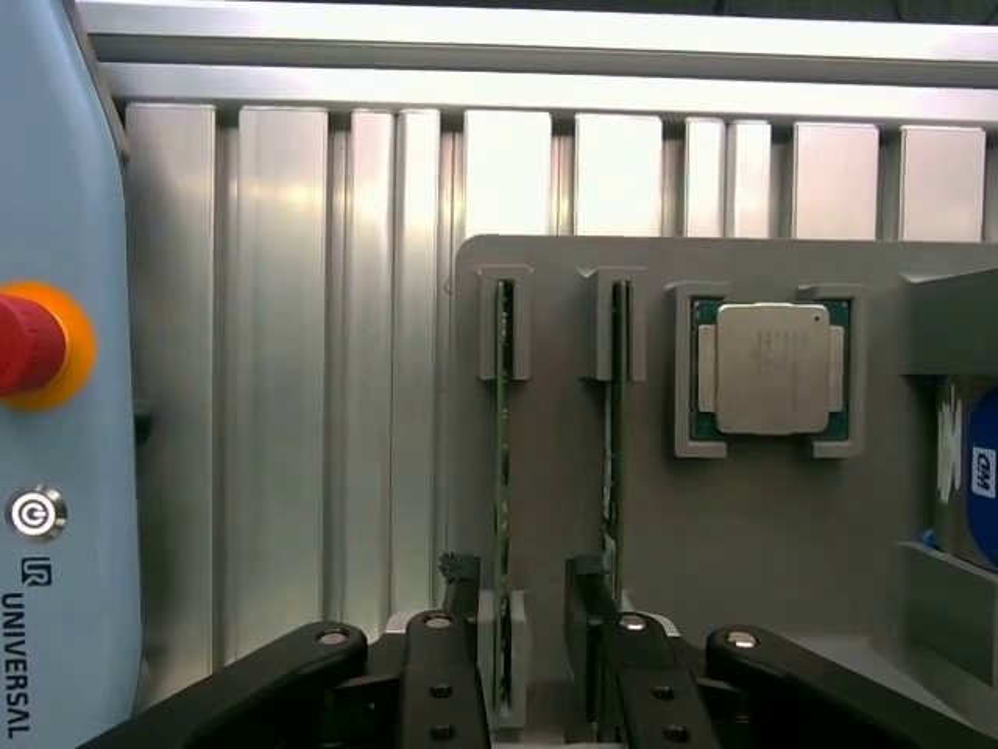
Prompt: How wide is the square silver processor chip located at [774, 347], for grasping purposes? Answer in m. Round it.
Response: 0.04m

